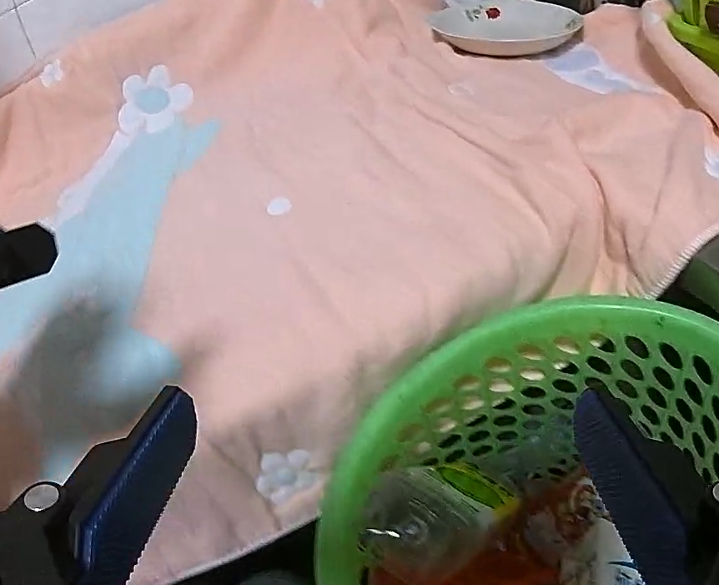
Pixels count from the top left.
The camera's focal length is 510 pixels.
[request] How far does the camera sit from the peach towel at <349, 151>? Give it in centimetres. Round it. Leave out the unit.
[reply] 41
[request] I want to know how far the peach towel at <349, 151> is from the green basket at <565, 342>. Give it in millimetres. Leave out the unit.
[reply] 227
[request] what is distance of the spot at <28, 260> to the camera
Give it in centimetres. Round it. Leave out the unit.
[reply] 15
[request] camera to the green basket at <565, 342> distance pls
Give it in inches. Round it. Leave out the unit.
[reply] 12
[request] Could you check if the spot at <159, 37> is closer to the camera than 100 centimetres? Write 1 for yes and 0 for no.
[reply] 1
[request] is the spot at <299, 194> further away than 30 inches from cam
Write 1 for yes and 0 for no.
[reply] 0
